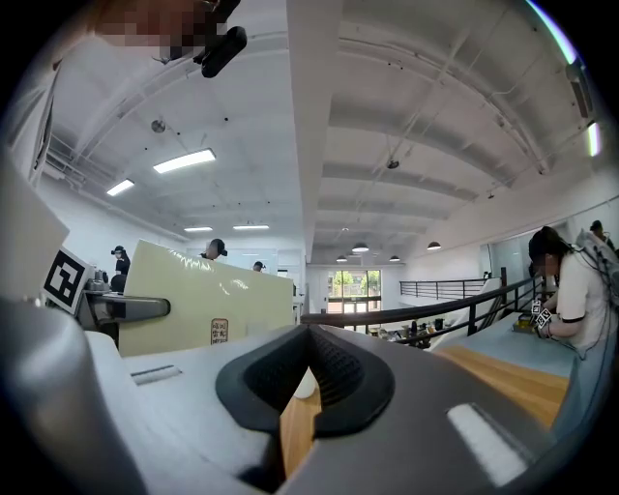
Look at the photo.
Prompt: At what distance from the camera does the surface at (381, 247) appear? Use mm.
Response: 6271 mm

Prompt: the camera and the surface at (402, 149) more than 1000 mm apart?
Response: Yes

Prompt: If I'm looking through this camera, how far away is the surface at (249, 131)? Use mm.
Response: 1998 mm

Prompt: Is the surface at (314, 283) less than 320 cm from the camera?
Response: No

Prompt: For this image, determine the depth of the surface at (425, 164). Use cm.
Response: 258.5 cm

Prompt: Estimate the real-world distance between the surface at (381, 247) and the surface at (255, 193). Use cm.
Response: 557.1 cm

